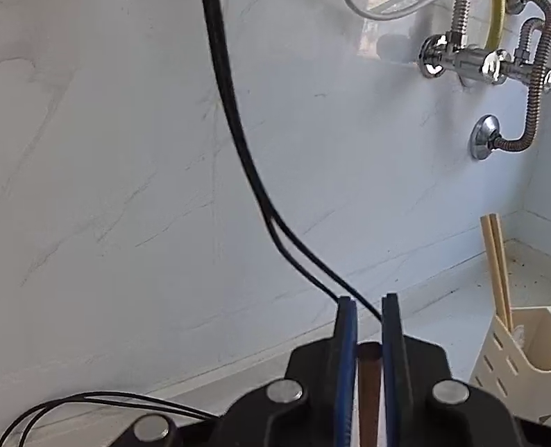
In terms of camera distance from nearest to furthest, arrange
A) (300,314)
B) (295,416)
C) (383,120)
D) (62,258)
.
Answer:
(295,416) < (62,258) < (383,120) < (300,314)

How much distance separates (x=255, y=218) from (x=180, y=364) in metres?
0.158

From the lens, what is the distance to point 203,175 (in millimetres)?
318

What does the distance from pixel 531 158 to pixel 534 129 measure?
253 millimetres

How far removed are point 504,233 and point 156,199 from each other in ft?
2.052

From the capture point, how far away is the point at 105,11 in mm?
226

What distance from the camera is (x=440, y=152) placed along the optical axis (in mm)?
471

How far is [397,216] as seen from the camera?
474mm

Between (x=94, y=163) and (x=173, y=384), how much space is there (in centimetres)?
23.1

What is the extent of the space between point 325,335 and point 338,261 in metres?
0.100

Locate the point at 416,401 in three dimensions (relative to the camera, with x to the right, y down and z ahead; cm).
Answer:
(2.4, 3.3, 6.9)

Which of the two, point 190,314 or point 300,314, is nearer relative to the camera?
point 190,314

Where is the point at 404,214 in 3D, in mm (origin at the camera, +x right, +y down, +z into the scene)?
(149, -10, 481)

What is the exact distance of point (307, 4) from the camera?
29.8 centimetres

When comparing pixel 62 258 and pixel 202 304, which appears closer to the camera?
pixel 62 258

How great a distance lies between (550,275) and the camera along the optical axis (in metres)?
0.647

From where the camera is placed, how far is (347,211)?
16.63 inches

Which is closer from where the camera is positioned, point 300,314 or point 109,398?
point 109,398

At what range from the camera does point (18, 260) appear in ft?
0.842

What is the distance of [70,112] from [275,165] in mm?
173

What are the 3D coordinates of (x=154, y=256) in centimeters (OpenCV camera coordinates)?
(-9.5, 2.6, 32.4)

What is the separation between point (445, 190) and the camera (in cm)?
51.1

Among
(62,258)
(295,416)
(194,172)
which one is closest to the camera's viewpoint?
(295,416)
